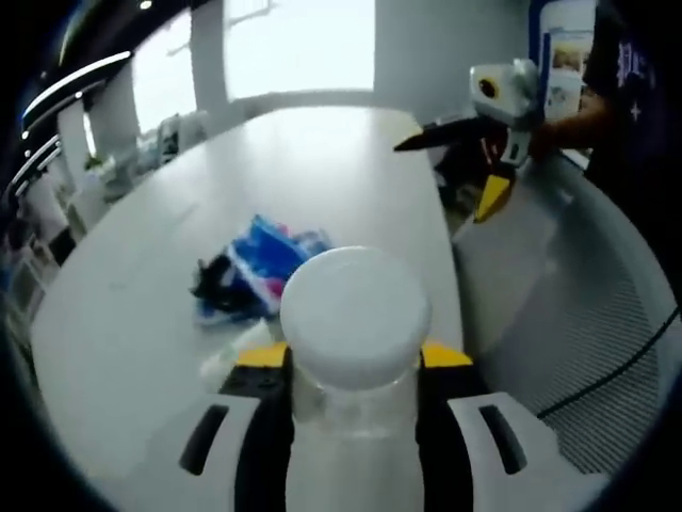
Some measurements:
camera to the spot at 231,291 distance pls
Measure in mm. 249 millimeters
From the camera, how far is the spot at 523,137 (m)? 0.161 meters
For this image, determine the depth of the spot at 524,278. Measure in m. 0.187 meters
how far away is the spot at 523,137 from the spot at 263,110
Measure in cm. 271.3 centimeters
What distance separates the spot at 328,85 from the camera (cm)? 184.9 centimeters
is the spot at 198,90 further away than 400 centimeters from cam nope
